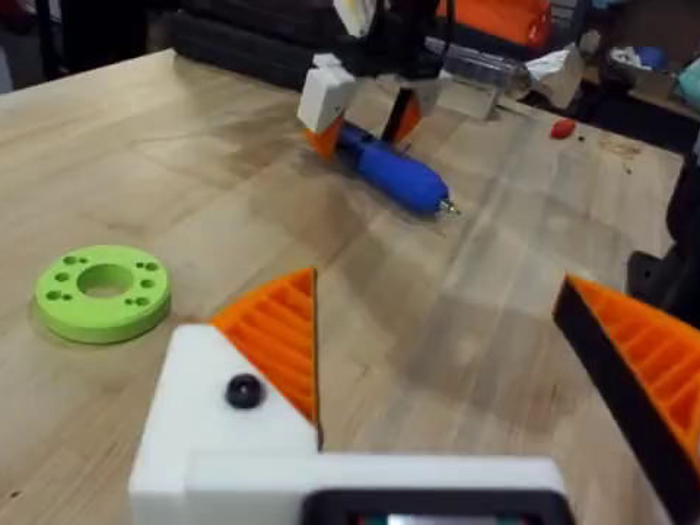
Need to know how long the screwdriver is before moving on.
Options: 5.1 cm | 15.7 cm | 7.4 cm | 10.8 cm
15.7 cm
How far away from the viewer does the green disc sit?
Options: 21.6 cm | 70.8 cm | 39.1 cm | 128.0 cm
39.1 cm
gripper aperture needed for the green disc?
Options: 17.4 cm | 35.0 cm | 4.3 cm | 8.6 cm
8.6 cm
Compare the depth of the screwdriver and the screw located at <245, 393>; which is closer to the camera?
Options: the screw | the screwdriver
the screw
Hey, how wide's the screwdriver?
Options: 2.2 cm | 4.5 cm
4.5 cm
